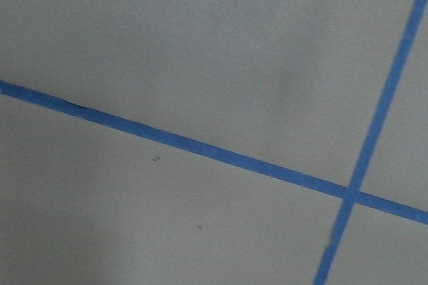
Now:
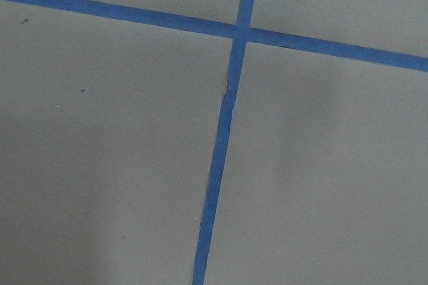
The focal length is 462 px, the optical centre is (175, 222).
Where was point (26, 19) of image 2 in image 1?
[158, 157]
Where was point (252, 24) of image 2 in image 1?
[362, 189]
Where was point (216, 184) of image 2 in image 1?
out of view
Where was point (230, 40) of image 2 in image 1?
[340, 200]
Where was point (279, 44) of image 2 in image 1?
[382, 209]
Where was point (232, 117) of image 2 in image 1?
[330, 266]
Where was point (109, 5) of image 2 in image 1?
[237, 155]
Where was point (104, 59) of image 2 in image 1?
[224, 202]
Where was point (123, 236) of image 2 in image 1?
out of view
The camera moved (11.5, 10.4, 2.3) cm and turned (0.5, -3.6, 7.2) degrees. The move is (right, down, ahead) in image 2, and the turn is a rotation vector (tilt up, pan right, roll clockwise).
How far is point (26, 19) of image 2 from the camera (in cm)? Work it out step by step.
Match in image 1: (158, 157)
Lens distortion: small
With the camera's turn undone = (158, 157) rotated by (-0.5, 3.6, -7.2) degrees = (179, 162)
Shift in x = 179 - 26 = 153 px
Pixels from centre = 179 - 175 = 4 px
Depth = (focal length * move right - pixels from centre * move ahead) / shift = (462 * 11.5 - 4 * 2.3) / 153 = (5313 - 9.2) / 153 = 5303.8 / 153 = 34.7 cm
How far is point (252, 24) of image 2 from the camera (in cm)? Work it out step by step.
Match in image 1: (362, 189)
Lens distortion: small
With the camera's turn undone = (362, 189) rotated by (-0.5, 3.6, -7.2) degrees = (391, 167)
Shift in y = 167 - 24 = 143 px
Pixels from centre = 167 - 222 = -55 px
Depth = (focal length * move down - pixels from centre * move ahead) / shift = (462 * 10.4 - (-55) * 2.3) / 143 = (4804.8 - (-126.5)) / 143 = 4931.3 / 143 = 34.5 cm
